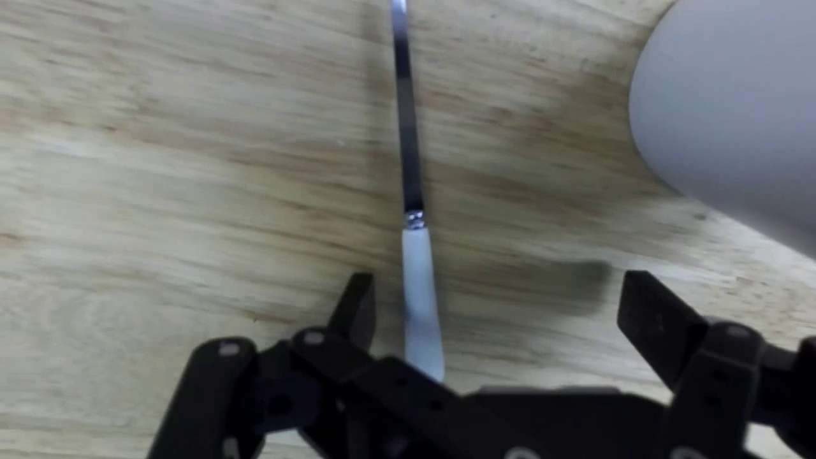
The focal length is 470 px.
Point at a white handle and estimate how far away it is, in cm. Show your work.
Position in the image: (423, 333)
Endpoints: (405, 307), (436, 303)
Size in pixels = sqrt((436 - 405)^2 + (307 - 303)^2) = 31 px
Physical size ≈ 1.0 cm
Distance = focal length * physical size / size in pixels = 470 * 1.0 / 31 = 15.2 cm
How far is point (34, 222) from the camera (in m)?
0.14
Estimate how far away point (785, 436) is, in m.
0.12
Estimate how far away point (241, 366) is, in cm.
10.1
